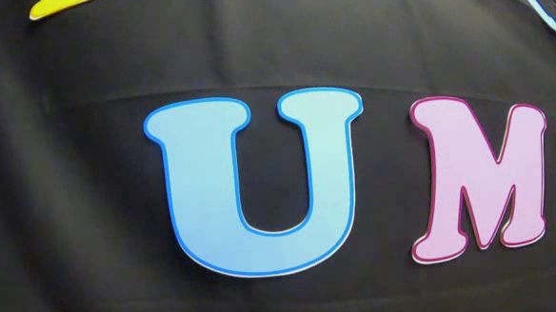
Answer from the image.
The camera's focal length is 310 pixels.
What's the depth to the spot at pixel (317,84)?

17.3 in

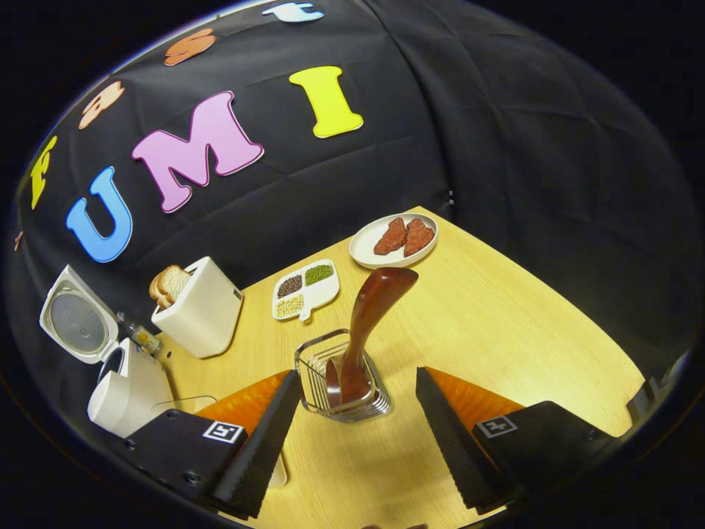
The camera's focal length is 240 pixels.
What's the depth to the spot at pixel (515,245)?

24.8 in

